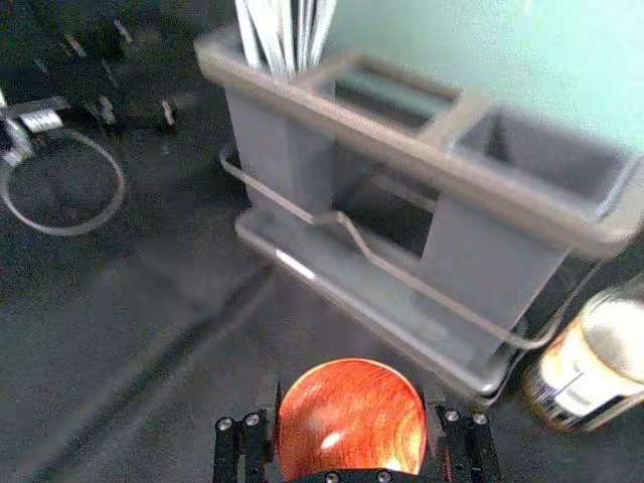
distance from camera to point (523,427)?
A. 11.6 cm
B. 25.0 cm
B
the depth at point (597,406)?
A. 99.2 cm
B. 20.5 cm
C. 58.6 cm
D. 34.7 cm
B
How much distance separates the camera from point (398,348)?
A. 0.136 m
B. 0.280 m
B
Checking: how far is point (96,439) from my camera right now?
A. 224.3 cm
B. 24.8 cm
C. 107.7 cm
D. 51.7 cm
B
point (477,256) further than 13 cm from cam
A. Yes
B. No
A
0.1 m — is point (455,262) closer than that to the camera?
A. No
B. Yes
A
